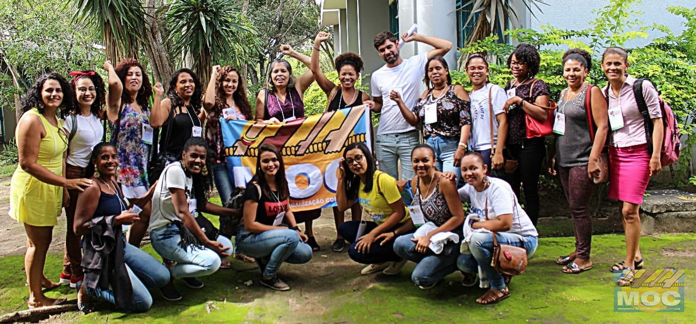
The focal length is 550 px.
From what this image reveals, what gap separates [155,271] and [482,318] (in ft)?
7.04

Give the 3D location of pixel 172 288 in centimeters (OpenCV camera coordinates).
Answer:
(-123, 88, 382)

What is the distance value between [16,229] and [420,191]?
17.1 feet

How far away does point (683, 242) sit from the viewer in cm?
489

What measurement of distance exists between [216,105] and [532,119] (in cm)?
264

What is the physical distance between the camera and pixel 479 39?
636cm

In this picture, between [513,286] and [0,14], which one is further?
[0,14]

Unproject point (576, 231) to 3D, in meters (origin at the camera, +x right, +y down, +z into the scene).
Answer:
(1.77, 0.54, 4.22)

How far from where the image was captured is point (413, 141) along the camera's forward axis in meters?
4.71

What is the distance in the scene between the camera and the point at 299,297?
12.8 feet

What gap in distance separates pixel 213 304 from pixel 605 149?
3048mm

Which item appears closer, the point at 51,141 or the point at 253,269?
the point at 51,141

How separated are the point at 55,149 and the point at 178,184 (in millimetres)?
843

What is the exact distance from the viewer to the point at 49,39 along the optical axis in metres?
13.0

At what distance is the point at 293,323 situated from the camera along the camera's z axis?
3.45 metres

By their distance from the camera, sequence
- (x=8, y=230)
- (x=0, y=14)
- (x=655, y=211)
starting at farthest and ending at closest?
(x=0, y=14) → (x=8, y=230) → (x=655, y=211)

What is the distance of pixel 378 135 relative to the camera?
16.0 feet

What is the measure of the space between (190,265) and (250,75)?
1512 centimetres

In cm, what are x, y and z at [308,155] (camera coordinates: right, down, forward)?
(-36, -6, 505)

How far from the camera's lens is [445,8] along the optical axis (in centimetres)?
624

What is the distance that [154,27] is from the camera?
7.29 m

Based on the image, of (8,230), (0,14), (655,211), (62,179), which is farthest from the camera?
(0,14)

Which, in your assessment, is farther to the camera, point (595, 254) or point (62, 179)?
point (595, 254)
